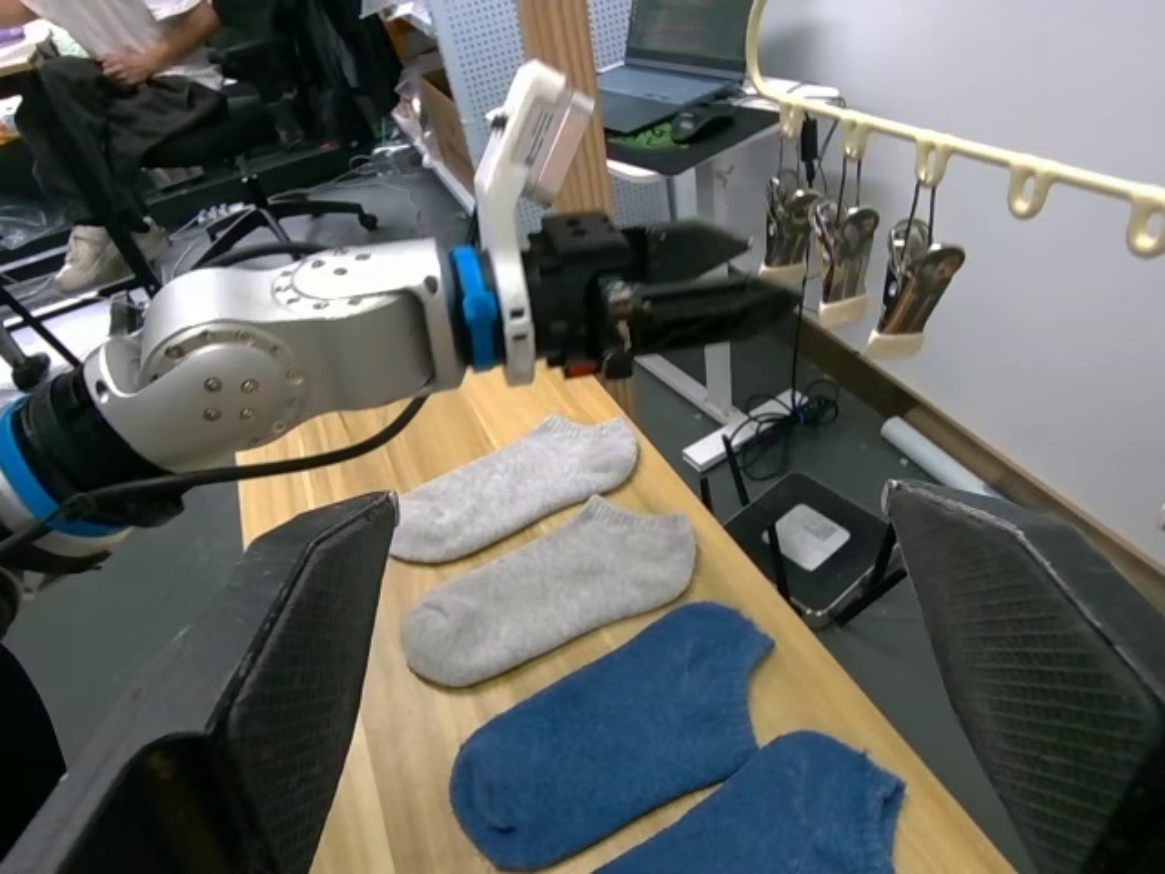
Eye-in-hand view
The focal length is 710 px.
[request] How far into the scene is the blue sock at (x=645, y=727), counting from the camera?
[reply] 35.2 cm
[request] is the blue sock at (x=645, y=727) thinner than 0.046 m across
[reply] no
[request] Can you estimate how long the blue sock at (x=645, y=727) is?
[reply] 17.2 cm
